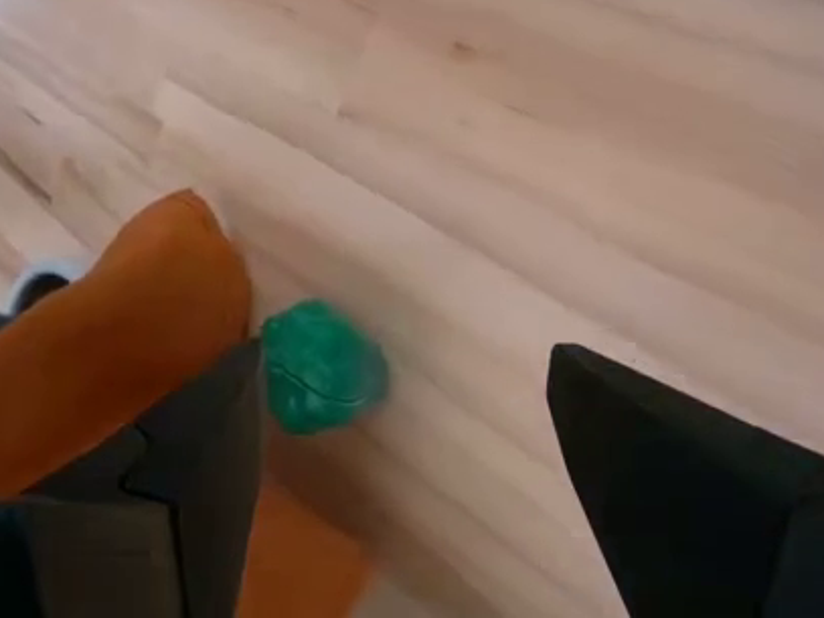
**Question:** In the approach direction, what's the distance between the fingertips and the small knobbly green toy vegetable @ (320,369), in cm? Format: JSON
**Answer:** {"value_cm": 11.8}

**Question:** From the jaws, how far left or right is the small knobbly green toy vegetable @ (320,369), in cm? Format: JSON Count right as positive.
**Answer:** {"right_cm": -2.0}

